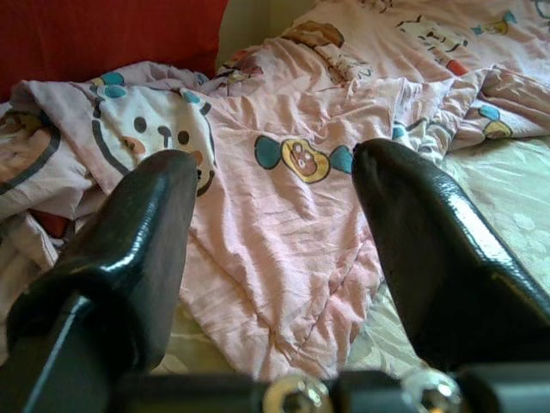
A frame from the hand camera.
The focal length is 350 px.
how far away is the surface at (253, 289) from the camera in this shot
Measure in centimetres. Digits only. 35.2
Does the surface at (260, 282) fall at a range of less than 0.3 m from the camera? No
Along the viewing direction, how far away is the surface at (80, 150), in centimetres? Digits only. 38.4
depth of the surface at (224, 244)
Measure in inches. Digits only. 15.0
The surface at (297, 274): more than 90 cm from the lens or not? No
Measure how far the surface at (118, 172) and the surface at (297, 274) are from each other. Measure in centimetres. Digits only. 23.4
